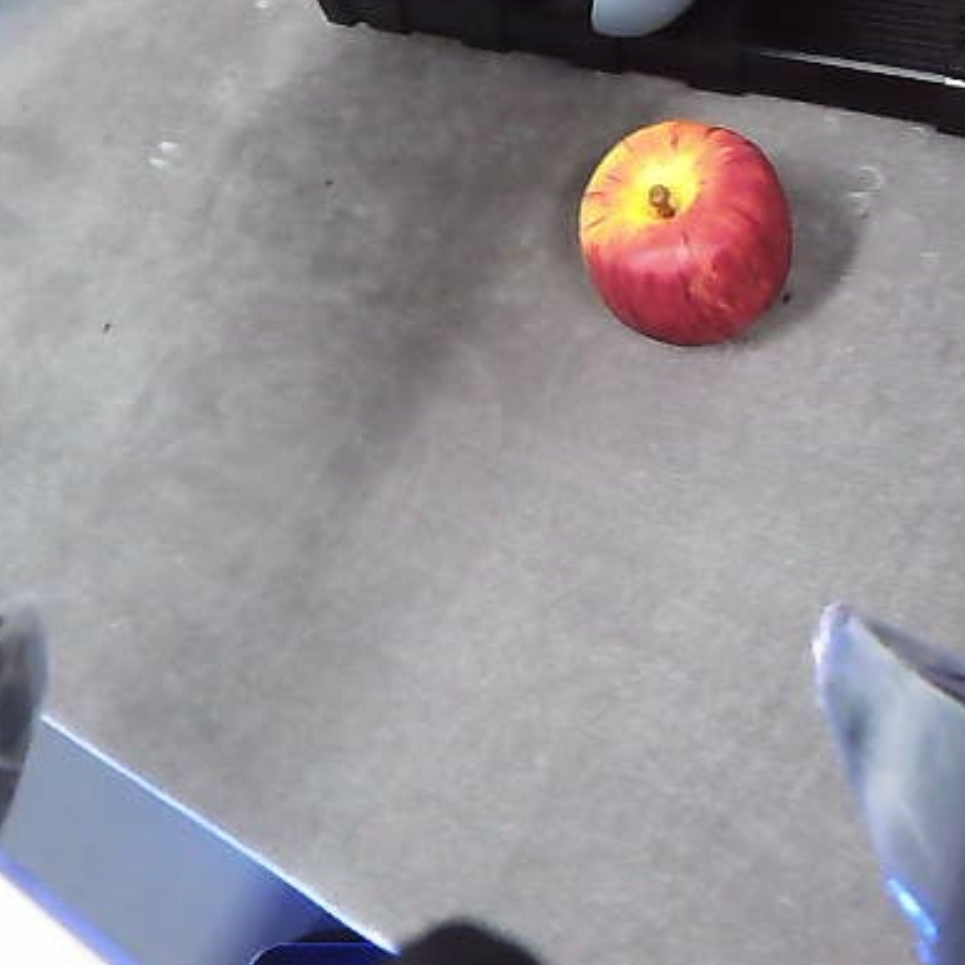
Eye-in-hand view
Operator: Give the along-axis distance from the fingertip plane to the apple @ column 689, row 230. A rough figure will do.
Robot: About 238 millimetres.
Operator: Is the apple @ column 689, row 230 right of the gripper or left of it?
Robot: Right.
